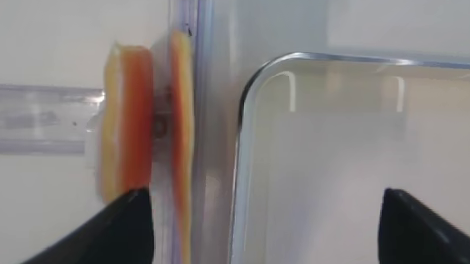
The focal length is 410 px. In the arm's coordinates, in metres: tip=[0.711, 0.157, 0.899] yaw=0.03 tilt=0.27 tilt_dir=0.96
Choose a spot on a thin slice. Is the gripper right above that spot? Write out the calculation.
Thin slice: at (183, 171)
Spot straight below the gripper: (231, 129)
Offset right in the picture ≈ -0.025 m
Offset up in the picture ≈ 0.005 m (measured in the arm's xy plane; from this camera angle, the point appears below the landing spot)
Picture right, in the arm's axes = (cos(yaw), sin(yaw)) = (cos(0.03), sin(0.03)) = (1.000, 0.030)
Picture up, in the arm's axes = (-sin(yaw), cos(yaw)) = (-0.030, 1.000)
Move = offset right × picture right + offset up × picture up = -0.025 × (1.000, 0.030) + 0.005 × (-0.030, 1.000) = (-0.025, 0.004) m
New position = tip + move = (0.711, 0.157) + (-0.025, 0.004) = (0.686, 0.161) m
Distance to move = √((-0.025)² + 0.004²) = 0.025 m
Lined up (within 0.02 m)? 0.025 ≥ 0.02, so no
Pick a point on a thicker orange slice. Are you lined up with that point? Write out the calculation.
Thicker orange slice: at (127, 125)
Spot straight below the gripper: (231, 129)
Offset right in the picture ≈ -0.042 m
Offset up in the picture ≈ 0.021 m
Picture right, in the arm's axes = (cos(yaw), sin(yaw)) = (cos(0.03), sin(0.03)) = (1.000, 0.030)
Picture up, in the arm's axes = (-sin(yaw), cos(yaw)) = (-0.030, 1.000)
Move = offset right × picture right + offset up × picture up = -0.042 × (1.000, 0.030) + 0.021 × (-0.030, 1.000) = (-0.043, 0.020) m
New position = tip + move = (0.711, 0.157) + (-0.043, 0.020) = (0.668, 0.177) m
Distance to move = √((-0.043)² + 0.020²) = 0.047 m
Lined up (within 0.02 m)? 0.047 ≥ 0.02, so no
